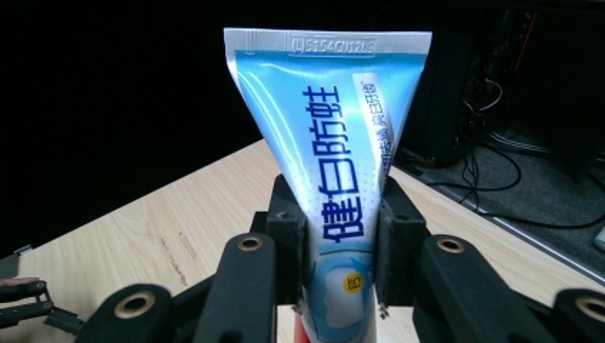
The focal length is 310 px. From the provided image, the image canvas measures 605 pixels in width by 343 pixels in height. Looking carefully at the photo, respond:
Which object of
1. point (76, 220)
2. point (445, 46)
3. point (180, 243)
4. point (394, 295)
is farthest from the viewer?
point (445, 46)

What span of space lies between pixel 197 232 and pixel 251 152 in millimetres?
182

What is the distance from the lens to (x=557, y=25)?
1251mm

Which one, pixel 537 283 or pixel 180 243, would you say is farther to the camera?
pixel 180 243

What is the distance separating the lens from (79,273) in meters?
0.388

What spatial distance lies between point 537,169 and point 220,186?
147.1 cm

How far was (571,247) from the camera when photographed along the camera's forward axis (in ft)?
3.525

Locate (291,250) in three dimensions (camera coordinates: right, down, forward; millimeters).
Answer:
(-3, 20, 77)

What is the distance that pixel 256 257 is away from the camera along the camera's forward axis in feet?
0.215

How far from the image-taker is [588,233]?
43.75 inches

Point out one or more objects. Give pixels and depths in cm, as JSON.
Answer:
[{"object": "blue tube", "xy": [336, 156], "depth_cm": 8.5}]

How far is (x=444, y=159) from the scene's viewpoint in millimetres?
1389

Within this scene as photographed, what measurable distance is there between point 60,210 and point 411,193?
59.7 cm

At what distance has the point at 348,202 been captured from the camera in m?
0.083

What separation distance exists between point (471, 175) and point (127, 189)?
1.357 meters

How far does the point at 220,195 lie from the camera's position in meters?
0.473

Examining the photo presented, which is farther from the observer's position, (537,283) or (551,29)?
(551,29)

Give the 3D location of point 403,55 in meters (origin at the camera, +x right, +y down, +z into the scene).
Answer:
(0.030, -0.035, 0.092)
